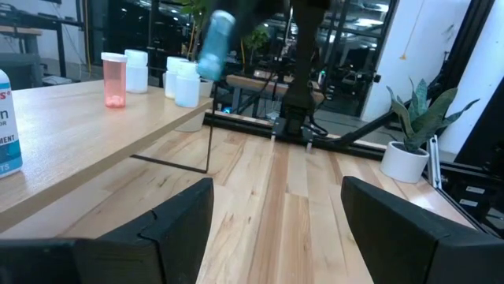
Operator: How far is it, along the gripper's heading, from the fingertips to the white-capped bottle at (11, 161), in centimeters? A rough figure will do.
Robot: 4 cm.
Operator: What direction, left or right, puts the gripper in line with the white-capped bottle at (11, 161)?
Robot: Left.
